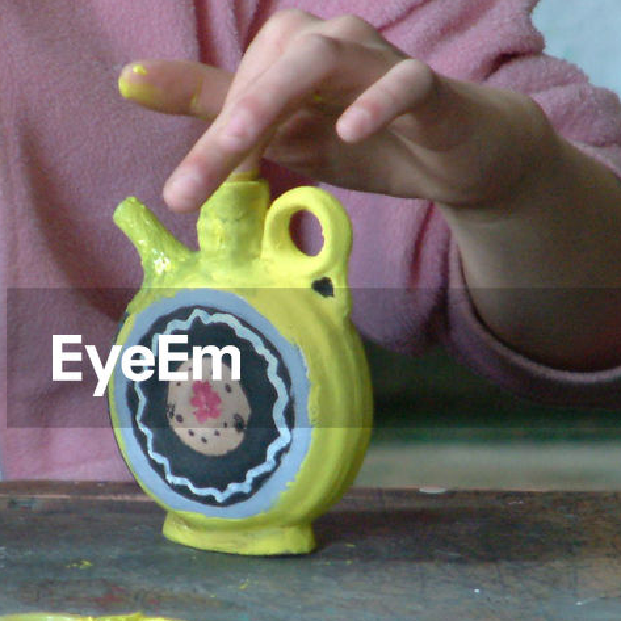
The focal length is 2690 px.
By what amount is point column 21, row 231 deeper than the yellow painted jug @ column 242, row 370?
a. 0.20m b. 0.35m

a

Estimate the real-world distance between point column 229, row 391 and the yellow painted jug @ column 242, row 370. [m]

0.01m

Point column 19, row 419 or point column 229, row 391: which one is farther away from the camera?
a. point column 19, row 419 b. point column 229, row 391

a

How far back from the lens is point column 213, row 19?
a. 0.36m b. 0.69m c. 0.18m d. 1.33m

d

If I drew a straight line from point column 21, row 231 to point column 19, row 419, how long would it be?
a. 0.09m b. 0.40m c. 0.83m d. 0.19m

a

